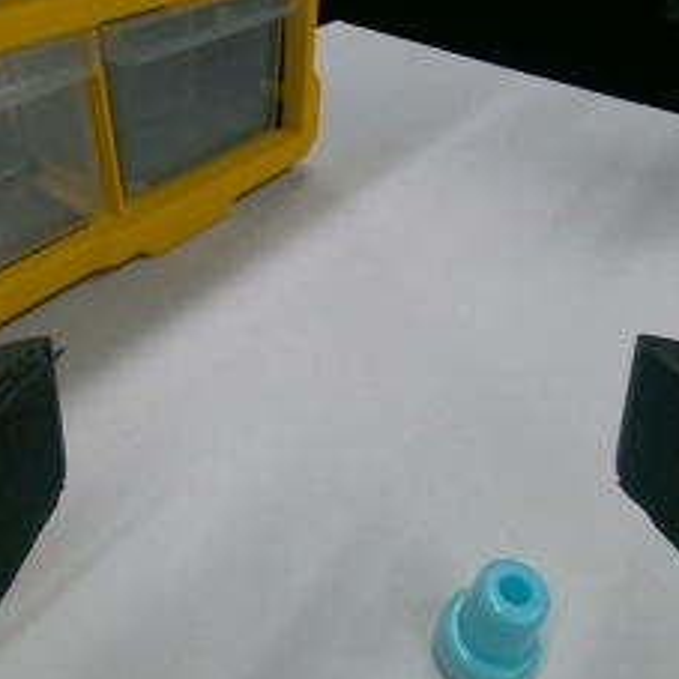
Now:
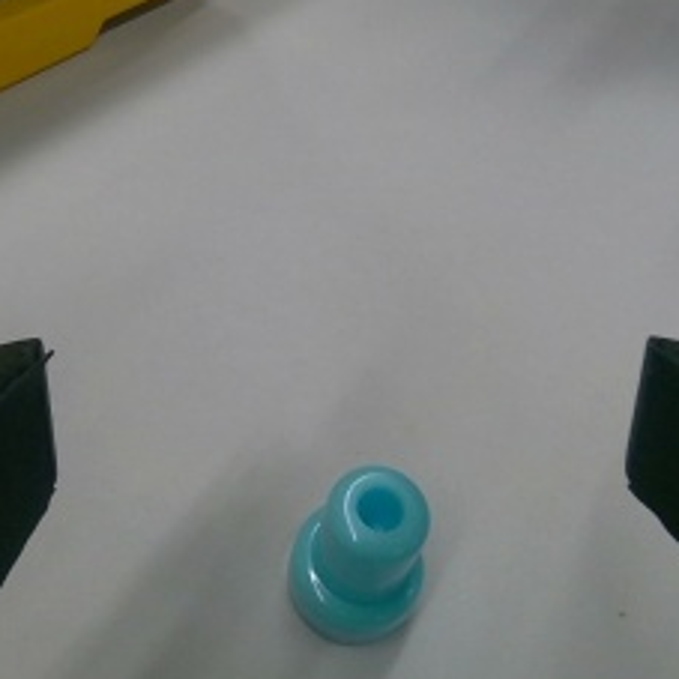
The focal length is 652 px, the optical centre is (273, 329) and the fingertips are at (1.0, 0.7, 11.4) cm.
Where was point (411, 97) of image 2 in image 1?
[484, 253]
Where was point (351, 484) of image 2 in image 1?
[491, 571]
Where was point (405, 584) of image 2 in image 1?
[527, 652]
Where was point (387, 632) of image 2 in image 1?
out of view
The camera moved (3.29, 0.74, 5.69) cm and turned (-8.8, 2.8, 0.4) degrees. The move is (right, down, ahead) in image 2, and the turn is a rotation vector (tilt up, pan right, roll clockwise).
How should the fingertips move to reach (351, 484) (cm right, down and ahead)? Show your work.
In image 1: (491, 571)
Lens distortion: small
Without the rotation = (491, 571) rotated by (8.8, -2.8, -0.4) degrees = (449, 458)
Shift in x = 449 - 351 = 98 px
Pixels from centre = 449 - 273 = 176 px
Depth = (focal length · move right - pixels from centre · move ahead) / shift = (652 · 3.29 - 176 · 5.69) / 98 = (2145.08 - 1001.44) / 98 = 1143.64 / 98 = 11.7 cm
Right of the camera = (x - centre x) · depth / focal length = (351 - 273) · 11.7 / 652 = 1.4 cm
Down from the camera = (y - centre y) · depth / focal length = (484 - 329) · 11.7 / 652 = 2.8 cm
From the fingertips = (right, down, depth) - fingertips = (1.4, 2.8, 11.7) - (1.0, 0.7, 11.4) = (0.4, 2.1, 0.3) cm
Between the fingers? no
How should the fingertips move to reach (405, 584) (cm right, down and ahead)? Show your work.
In image 1: (527, 652)
Lens distortion: small
Without the rotation = (527, 652) rotated by (8.8, -2.8, -0.4) degrees = (479, 530)
Shift in x = 479 - 405 = 74 px
Pixels from centre = 479 - 273 = 206 px
Depth = (focal length · move right - pixels from centre · move ahead) / shift = (652 · 3.29 - 206 · 5.69) / 74 = (2145.08 - 1172.14) / 74 = 972.94 / 74 = 13.1 cm
Right of the camera = (x - centre x) · depth / focal length = (405 - 273) · 13.1 / 652 = 2.7 cm
Down from the camera = (y - centre y) · depth / focal length = (584 - 329) · 13.1 / 652 = 5.1 cm
From the fingertips = (right, down, depth) - fingertips = (2.7, 5.1, 13.1) - (1.0, 0.7, 11.4) = (1.7, 4.4, 1.7) cm
Between the fingers? no
